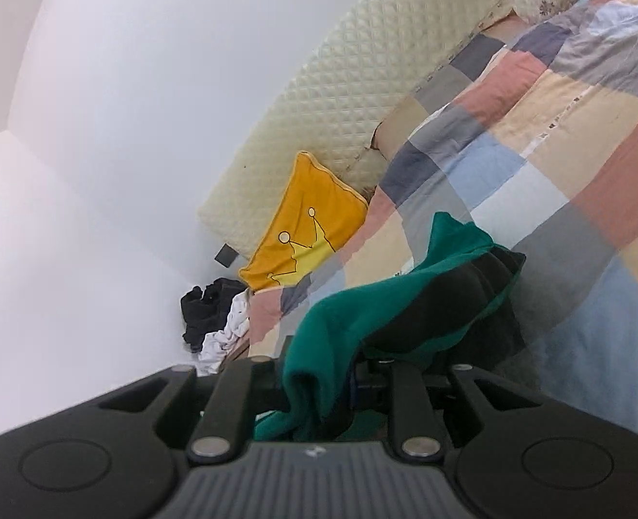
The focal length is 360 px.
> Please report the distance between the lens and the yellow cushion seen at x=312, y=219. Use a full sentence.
In camera coordinates, the yellow cushion seen at x=312, y=219 has a depth of 1.275 meters.
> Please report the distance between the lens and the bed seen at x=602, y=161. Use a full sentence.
In camera coordinates, the bed seen at x=602, y=161 has a depth of 0.409 meters.
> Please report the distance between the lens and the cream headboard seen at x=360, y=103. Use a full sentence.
In camera coordinates, the cream headboard seen at x=360, y=103 has a depth of 1.174 meters.
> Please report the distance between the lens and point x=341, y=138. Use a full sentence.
In camera coordinates, point x=341, y=138 has a depth of 1.252 meters.
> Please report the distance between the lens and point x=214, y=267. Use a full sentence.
In camera coordinates, point x=214, y=267 has a depth of 1.816 meters.
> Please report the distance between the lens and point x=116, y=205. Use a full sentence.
In camera coordinates, point x=116, y=205 has a depth of 1.690 meters.
